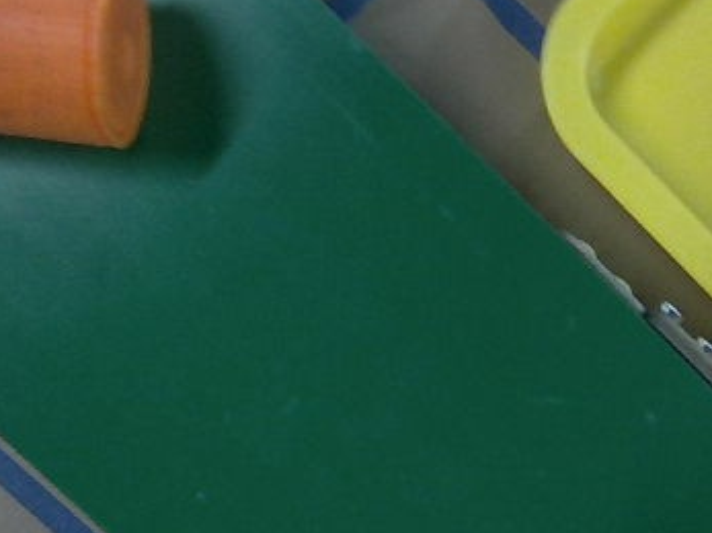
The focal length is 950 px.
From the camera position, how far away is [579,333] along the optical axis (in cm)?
26.6

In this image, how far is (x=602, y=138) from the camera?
0.31 meters

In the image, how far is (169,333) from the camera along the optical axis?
267 millimetres

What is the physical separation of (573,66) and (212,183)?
12.2 centimetres

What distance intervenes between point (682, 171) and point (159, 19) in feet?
0.60

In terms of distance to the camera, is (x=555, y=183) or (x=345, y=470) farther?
(x=555, y=183)

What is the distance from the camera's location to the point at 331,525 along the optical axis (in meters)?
0.27

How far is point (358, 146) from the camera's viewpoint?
267 mm

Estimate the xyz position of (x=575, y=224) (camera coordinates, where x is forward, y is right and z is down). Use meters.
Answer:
(0.335, 0.077, -0.015)

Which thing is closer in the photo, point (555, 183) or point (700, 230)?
point (700, 230)

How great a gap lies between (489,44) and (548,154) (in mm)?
43

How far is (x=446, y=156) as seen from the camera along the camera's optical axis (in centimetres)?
26.7

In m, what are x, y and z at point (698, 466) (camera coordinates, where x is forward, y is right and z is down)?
(0.265, 0.098, 0.057)

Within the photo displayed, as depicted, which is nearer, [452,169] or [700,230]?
[452,169]

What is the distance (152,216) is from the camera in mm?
268

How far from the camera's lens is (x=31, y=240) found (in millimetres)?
268

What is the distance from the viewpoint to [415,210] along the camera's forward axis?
26.7cm

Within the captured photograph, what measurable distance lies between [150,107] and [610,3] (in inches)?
5.81

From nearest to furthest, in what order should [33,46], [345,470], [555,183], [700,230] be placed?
[33,46]
[345,470]
[700,230]
[555,183]

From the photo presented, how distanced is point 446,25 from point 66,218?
0.485ft

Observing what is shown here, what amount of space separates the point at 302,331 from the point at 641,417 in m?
0.10

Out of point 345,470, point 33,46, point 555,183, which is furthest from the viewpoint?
point 555,183

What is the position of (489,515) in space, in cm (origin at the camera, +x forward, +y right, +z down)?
(26.5, 3.8, 7.1)
